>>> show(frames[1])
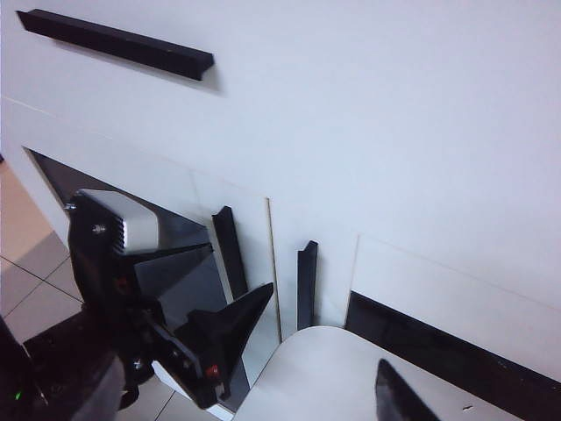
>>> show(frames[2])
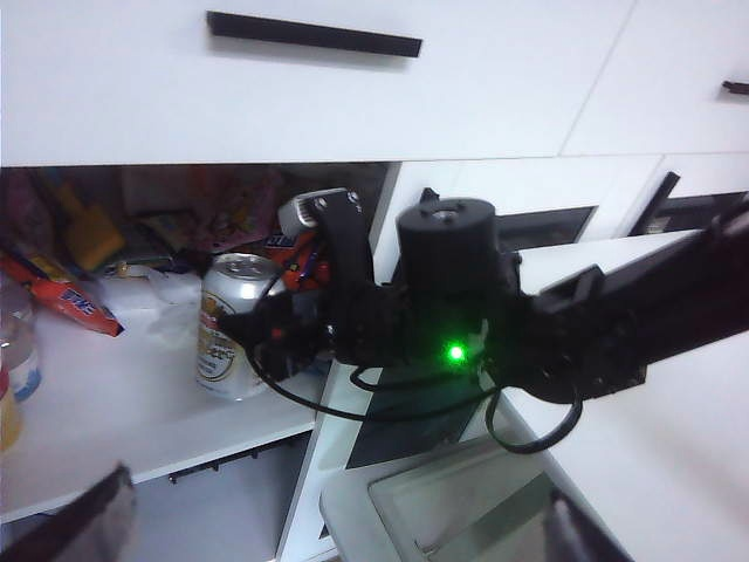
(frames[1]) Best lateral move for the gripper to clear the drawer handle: right.
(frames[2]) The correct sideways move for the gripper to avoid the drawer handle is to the right.
